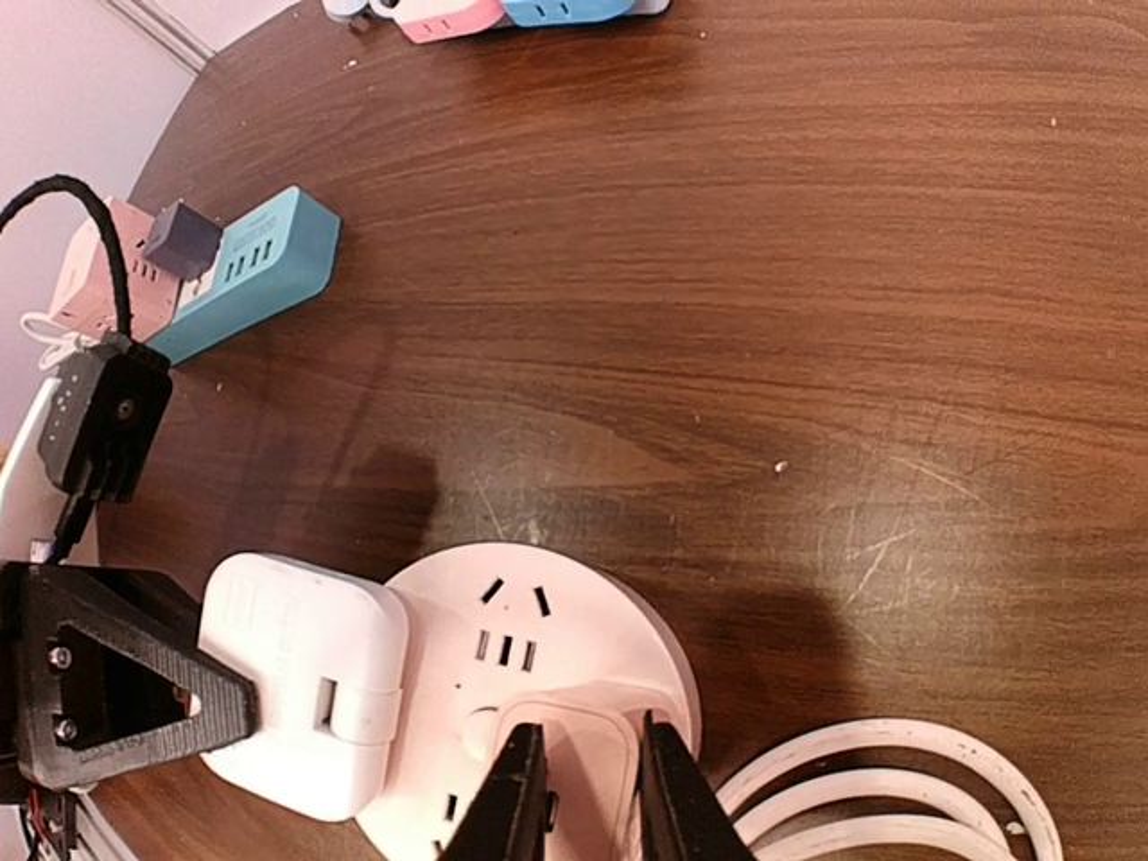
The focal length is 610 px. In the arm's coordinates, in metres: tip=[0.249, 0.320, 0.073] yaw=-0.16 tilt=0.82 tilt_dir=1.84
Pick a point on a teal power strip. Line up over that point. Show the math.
Teal power strip: at (277, 252)
Spot straight below the gripper: (592, 752)
Error right in the image ≈ -0.170 m
Error up in the image ≈ 0.177 m
Image right, in the arm's axes = (cos(yaw), sin(yaw)) = (cos(-0.16), sin(-0.16)) = (0.987, -0.159)
Image up, in the arm's axes = (-sin(yaw), cos(yaw)) = (0.159, 0.987)
Move = error right * image right + error up * image up = -0.170 * (0.987, -0.159) + 0.177 * (0.159, 0.987) = (-0.140, 0.202) m
Goal = tip + move = (0.249, 0.320) + (-0.140, 0.202) = (0.109, 0.522) m
Length of the move = sqrt((-0.140)^2 + 0.202^2) = 0.246 m
Lined up before moving (within 0.02 m)? 0.246 >= 0.02, so no
